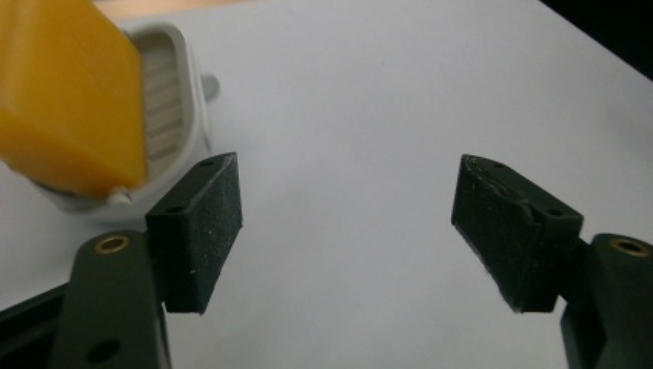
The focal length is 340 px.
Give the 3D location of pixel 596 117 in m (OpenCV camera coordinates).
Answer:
(0.296, -0.074, 0.363)

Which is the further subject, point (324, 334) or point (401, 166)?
point (401, 166)

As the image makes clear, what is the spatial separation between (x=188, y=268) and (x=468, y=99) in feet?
1.061

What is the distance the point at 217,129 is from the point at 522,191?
8.28 inches

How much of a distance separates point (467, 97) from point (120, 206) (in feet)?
1.014

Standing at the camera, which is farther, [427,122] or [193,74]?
[427,122]

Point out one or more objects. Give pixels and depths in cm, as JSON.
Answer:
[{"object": "sponge", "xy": [66, 99], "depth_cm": 14.0}]

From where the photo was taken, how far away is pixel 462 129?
30.3 cm

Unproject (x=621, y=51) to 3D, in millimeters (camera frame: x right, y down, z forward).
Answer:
(443, -201, 499)

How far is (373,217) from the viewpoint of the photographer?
0.233m

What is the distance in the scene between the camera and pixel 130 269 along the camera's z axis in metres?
0.065

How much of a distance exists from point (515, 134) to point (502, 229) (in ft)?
0.895

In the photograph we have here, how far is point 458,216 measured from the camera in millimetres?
109

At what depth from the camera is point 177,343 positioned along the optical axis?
166 mm

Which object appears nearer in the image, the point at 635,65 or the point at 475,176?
the point at 475,176

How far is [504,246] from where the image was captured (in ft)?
0.277

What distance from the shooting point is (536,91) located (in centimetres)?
36.4

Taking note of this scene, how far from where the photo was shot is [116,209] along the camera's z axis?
0.524 feet
